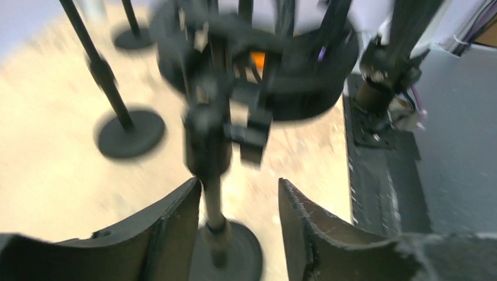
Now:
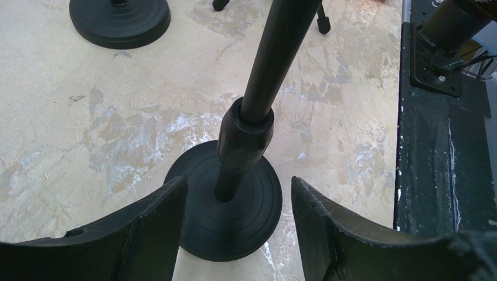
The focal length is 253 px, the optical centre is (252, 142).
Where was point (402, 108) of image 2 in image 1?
[351, 165]
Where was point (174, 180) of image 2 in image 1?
on the gripper
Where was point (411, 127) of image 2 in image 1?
[359, 180]
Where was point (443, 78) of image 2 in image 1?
[377, 136]
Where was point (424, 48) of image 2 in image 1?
[360, 114]
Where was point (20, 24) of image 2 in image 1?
[61, 155]
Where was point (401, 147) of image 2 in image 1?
[353, 198]
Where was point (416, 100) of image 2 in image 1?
[361, 157]
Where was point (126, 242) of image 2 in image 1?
on the gripper
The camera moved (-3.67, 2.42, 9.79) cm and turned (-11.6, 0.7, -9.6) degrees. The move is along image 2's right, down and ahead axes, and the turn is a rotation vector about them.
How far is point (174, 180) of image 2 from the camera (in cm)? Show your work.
In image 1: it moves with the camera, so can't triangulate
Depth ≈ 13.5 cm
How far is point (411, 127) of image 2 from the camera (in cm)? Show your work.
In image 1: (359, 180)
Lens distortion: small
With the camera's turn undone = (359, 180) rotated by (11.6, -0.7, 9.6) degrees = (350, 145)
Parallax in x = 350 - 411 = -61 px
Pixels from centre = 350 - 252 = 98 px
Depth = (focal length * move right - pixels from centre * move ahead) / parallax = (253 * (-3.67) - 98 * 9.79) / (-61) = (-928.51 - 959.42) / (-61) = -1887.93 / (-61) = 30.9 cm
